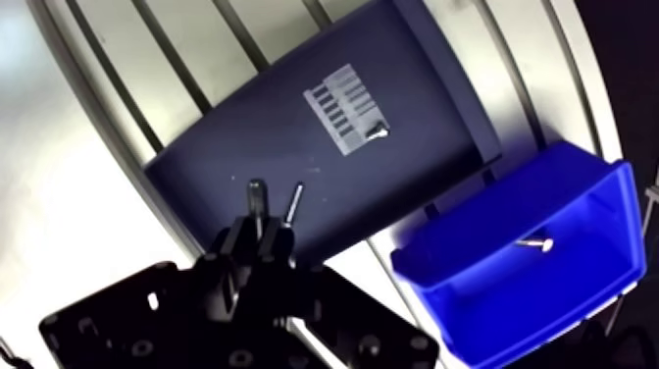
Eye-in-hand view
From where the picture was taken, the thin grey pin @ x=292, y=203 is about 10.3 inches away.
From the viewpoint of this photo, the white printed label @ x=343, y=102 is 9.4 inches away.
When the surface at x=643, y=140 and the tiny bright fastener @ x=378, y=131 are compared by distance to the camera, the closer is the tiny bright fastener @ x=378, y=131.
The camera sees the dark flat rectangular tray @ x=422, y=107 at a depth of 9.3 inches.
